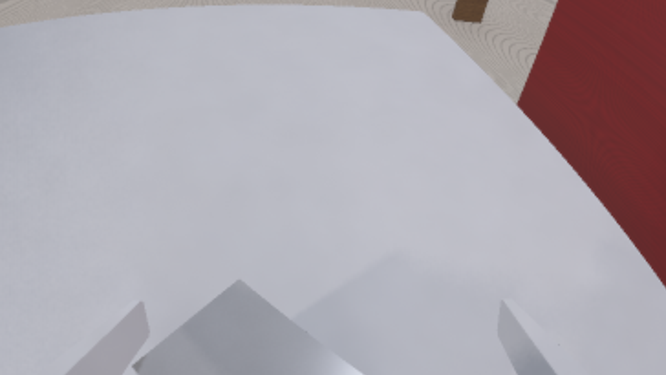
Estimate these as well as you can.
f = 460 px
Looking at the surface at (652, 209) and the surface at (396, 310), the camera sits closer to the surface at (396, 310).
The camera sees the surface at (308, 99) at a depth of 0.361m.
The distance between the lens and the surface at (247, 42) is 0.427m.
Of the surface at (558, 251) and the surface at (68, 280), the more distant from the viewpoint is the surface at (558, 251).
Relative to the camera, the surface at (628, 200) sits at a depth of 0.524m.
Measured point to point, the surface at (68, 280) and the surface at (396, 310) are 0.173m apart.
